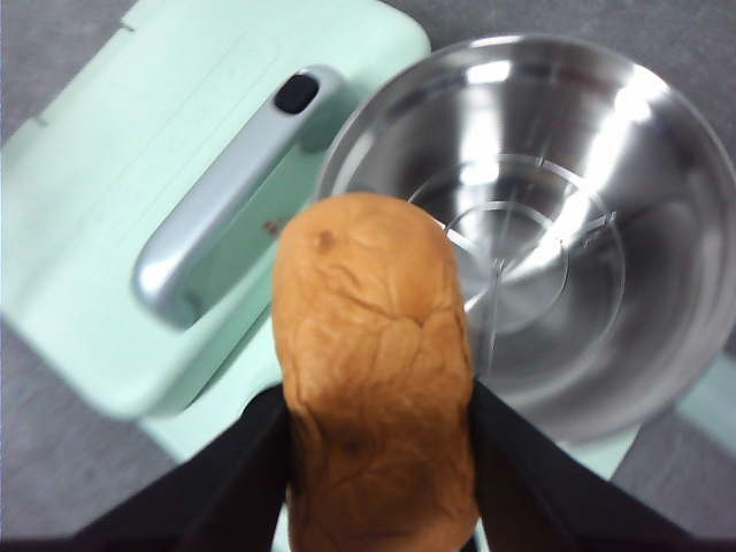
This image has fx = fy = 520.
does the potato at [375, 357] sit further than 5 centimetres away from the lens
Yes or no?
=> Yes.
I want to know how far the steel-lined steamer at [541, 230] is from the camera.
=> 24.6 centimetres.
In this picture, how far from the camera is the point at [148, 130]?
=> 28.2 centimetres.
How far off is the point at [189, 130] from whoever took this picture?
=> 27.8 centimetres.
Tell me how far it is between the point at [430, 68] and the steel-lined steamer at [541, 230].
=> 9.1 centimetres.
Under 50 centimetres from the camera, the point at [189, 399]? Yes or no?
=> Yes.
